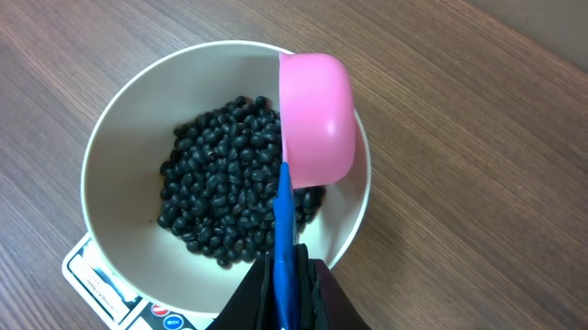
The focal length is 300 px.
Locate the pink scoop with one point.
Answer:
[316,119]

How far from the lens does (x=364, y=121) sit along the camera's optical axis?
294mm

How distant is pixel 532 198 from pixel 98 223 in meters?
0.347

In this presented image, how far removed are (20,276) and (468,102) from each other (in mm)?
443

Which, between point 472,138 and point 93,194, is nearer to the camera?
point 93,194

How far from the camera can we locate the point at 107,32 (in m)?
0.329

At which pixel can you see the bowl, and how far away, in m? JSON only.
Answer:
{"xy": [109, 137], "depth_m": 0.187}

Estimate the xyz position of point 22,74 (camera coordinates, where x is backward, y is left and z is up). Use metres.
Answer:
(-0.312, 0.284, 0.095)

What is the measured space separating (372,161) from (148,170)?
193mm

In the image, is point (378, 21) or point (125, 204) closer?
point (125, 204)

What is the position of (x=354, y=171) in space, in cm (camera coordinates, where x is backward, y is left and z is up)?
(-18.8, -4.0, -0.5)

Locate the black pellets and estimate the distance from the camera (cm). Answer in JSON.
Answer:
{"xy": [220, 174], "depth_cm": 21.3}

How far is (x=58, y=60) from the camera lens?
318 mm

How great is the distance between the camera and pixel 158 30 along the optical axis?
1.079 feet

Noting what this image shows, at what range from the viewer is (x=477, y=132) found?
0.290m

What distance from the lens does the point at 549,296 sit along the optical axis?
24.6 cm

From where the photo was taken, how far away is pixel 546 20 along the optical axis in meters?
0.306

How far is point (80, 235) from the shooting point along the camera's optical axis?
26.2 cm

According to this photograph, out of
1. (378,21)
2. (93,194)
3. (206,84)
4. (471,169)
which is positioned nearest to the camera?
(93,194)

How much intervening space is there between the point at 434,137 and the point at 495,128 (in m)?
0.063
